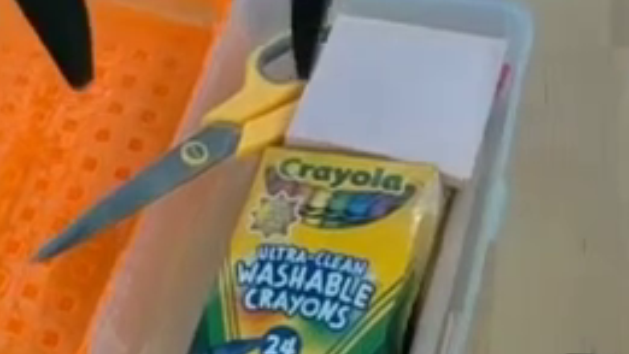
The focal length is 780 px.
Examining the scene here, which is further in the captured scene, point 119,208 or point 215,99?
point 215,99

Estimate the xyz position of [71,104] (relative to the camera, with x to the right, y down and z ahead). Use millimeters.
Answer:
(-121, -36, 381)

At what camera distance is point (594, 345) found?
0.311 metres

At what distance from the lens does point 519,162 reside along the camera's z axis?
1.175 ft

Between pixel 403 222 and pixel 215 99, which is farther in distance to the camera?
pixel 215 99

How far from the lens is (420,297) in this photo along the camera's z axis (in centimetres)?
30.0

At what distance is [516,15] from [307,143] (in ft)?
0.363

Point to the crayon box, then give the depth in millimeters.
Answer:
(319, 273), 289 millimeters

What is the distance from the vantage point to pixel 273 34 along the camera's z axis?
0.391 meters

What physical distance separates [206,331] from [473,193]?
12.6cm

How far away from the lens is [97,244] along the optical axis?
0.342 metres

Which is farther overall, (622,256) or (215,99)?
(215,99)

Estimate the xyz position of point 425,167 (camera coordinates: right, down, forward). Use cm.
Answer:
(4.0, -0.3, 30.6)

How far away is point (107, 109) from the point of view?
37.9 cm

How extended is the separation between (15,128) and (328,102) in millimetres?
156

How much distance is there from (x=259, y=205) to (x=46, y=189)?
0.368 feet

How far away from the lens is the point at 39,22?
247mm

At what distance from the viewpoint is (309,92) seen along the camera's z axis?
0.342m

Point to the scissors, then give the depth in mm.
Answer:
(172, 164), 313 mm
